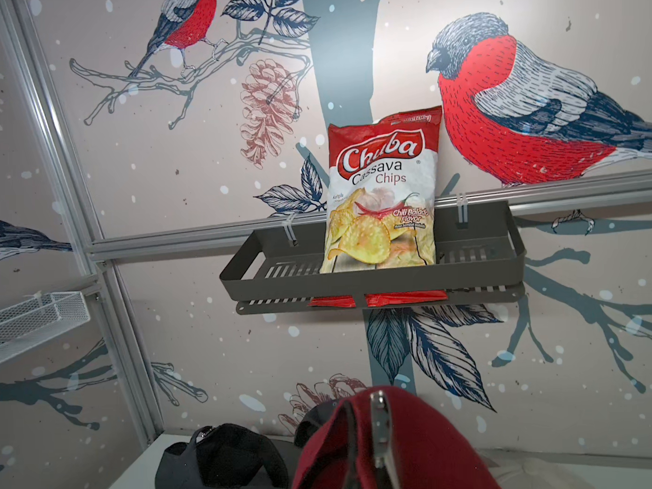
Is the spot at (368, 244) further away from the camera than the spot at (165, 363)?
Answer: no
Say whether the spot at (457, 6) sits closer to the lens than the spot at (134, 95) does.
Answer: yes
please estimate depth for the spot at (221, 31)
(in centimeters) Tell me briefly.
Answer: 54.6 cm or so.
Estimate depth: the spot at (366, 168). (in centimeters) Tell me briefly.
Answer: Estimated at 46.0 cm.
